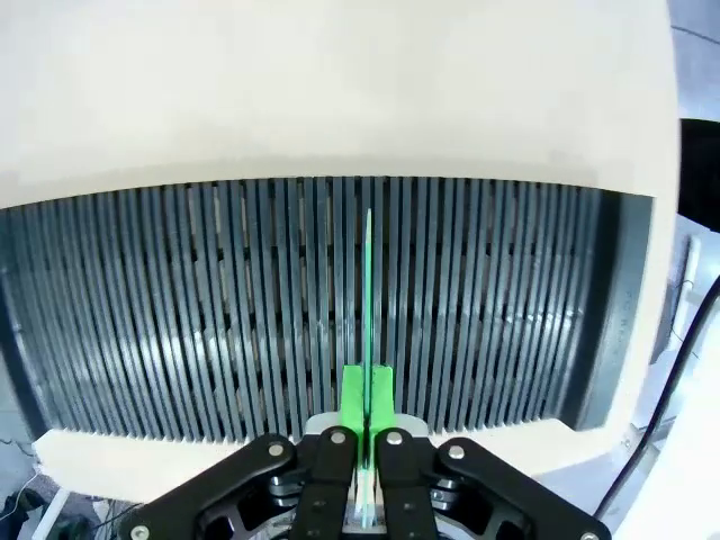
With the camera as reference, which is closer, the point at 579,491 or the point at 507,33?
the point at 507,33

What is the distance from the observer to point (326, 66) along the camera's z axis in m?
0.22

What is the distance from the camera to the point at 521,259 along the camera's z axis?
0.805ft

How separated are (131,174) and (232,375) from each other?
0.15 m

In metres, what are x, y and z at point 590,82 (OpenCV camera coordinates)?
(0.168, -0.144, 0.234)

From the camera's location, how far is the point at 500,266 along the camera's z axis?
0.799 ft

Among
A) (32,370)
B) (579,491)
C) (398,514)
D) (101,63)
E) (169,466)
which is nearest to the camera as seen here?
(398,514)

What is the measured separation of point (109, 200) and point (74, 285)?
0.212 ft

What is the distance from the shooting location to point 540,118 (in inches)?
9.46

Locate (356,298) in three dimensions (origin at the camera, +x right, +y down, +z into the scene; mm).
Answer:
(-2, 11, 244)

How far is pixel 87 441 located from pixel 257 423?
177 mm

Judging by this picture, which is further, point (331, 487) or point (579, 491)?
point (579, 491)

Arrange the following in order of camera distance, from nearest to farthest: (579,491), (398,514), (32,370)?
1. (398,514)
2. (32,370)
3. (579,491)

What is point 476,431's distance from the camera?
0.31 metres

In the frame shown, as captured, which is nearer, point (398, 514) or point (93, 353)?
point (398, 514)

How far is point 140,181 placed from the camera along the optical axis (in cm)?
22.8

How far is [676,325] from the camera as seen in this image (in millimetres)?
1335

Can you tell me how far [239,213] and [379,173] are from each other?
0.09 metres

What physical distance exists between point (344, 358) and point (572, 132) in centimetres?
22.4

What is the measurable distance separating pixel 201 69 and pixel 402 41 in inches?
4.92

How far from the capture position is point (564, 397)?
28.2cm

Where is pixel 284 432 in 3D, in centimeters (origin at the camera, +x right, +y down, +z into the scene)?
(-5.4, 10.8, 26.9)

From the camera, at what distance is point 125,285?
22.5 centimetres
